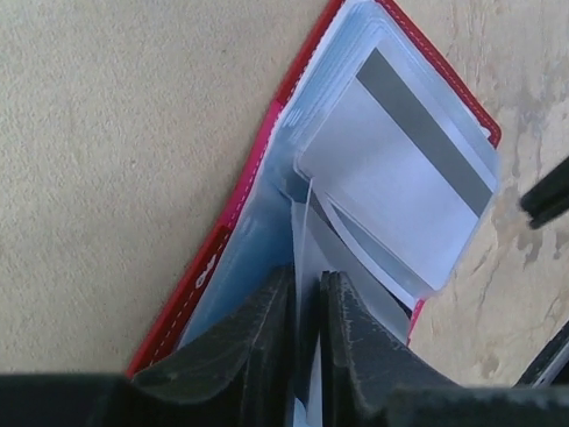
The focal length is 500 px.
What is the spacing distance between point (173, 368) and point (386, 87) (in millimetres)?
126

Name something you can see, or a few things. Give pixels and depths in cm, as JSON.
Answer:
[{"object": "card holder", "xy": [206, 269], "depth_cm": 15.7}, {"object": "pale grey credit card", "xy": [403, 163], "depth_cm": 17.8}]

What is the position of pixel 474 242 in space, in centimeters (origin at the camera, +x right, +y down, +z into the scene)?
(8.7, 1.3, 22.2)

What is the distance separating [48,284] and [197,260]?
40 millimetres

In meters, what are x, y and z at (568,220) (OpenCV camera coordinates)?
(0.157, 0.004, 0.262)

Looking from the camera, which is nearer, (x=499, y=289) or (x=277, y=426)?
(x=277, y=426)

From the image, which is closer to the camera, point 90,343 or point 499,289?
point 90,343

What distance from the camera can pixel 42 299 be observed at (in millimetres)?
137

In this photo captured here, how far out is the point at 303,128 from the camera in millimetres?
161

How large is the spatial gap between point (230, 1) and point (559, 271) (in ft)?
0.728

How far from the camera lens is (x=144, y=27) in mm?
142

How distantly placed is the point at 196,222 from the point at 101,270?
0.029 meters

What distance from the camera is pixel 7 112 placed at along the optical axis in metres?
0.129

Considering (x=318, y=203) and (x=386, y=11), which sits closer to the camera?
(x=318, y=203)

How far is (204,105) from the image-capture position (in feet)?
0.501

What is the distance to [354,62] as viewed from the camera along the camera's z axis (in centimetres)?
16.5

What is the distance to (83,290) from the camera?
0.142 m

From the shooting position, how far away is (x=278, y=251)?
0.159 meters
